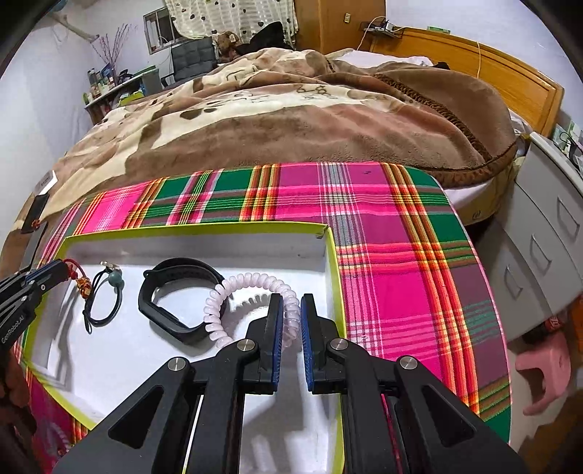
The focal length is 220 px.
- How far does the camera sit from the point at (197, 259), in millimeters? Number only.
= 159
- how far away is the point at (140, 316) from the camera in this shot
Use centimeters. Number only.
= 14
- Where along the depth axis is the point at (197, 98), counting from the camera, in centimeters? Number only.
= 67
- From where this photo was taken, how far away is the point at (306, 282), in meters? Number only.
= 0.15
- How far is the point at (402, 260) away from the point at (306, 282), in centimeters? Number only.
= 8
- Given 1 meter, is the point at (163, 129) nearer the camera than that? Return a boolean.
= true
